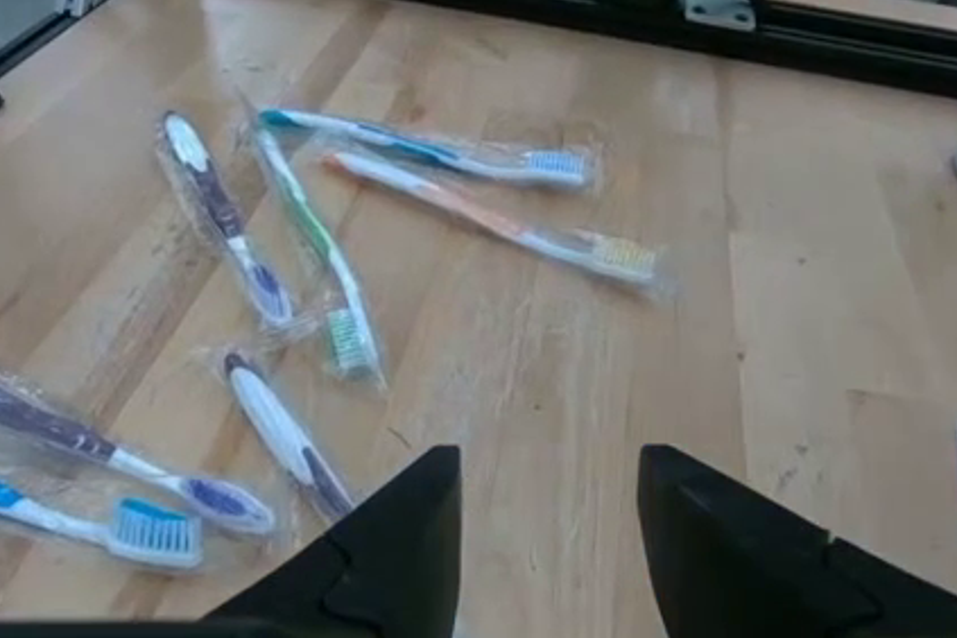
How far should the hand move laterally to line up with the loose wrapped toothbrushes @ <268, 286>? I need it in meters.

0.102 m left

Give me the range from the camera to the loose wrapped toothbrushes @ <268, 286>. I need it in meters.

roughly 0.318 m

